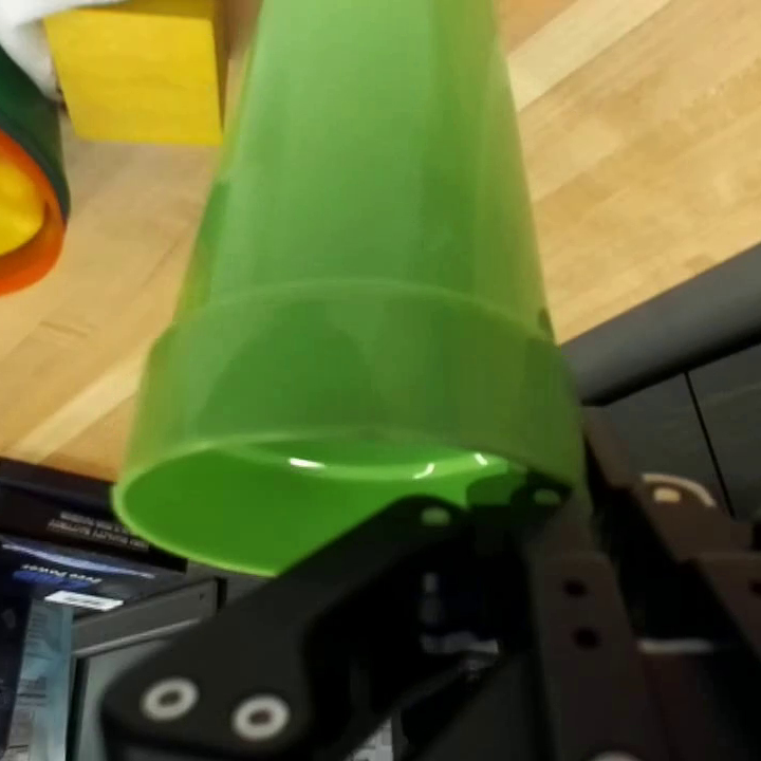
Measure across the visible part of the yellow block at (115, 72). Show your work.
True size ≈ 5.2 cm
Endpoints: (57, 72), (221, 72)
Size in the image = 221 − 57 = 164 px
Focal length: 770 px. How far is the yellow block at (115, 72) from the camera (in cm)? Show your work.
Depth = focal length × true size ÷ size in the image = 770 × 5.2 ÷ 164 = 24.4 cm
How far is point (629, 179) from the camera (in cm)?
39.0
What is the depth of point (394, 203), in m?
0.134
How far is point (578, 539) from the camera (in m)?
0.114
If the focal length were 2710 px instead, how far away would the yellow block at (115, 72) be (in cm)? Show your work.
Depth = focal length × true size ÷ size in the image = 2710 × 5.2 ÷ 164 = 85.9 cm
